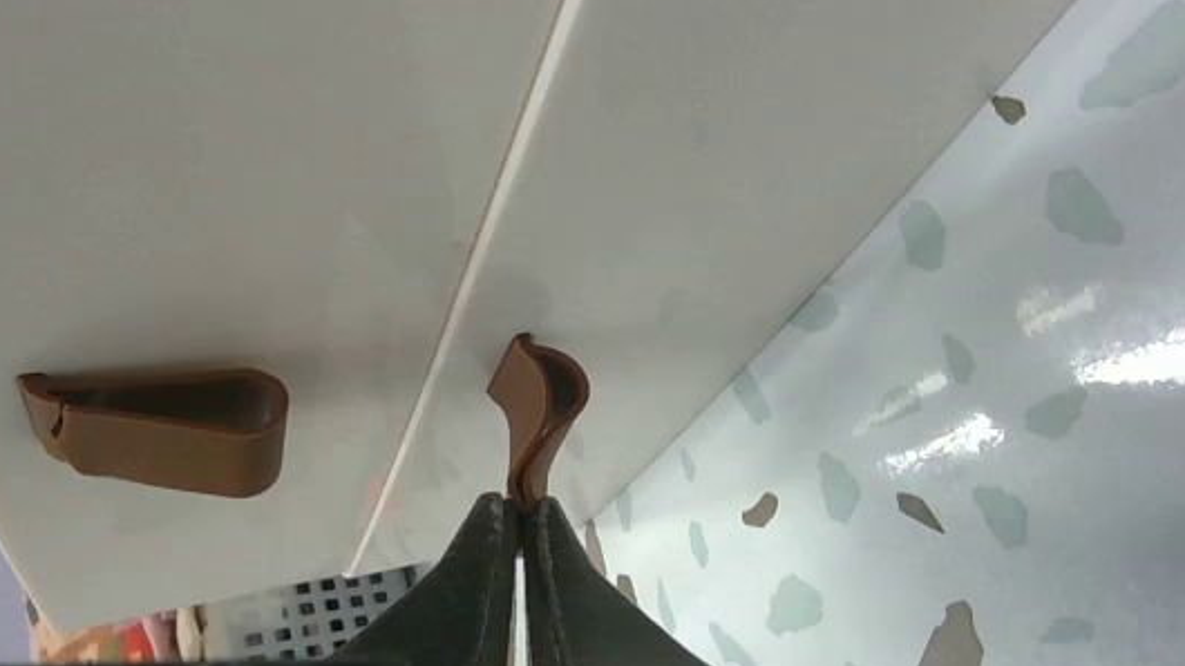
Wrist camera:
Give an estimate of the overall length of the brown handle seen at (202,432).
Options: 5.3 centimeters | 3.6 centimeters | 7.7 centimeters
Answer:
3.6 centimeters
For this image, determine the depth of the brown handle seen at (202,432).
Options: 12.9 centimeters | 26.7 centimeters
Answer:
12.9 centimeters
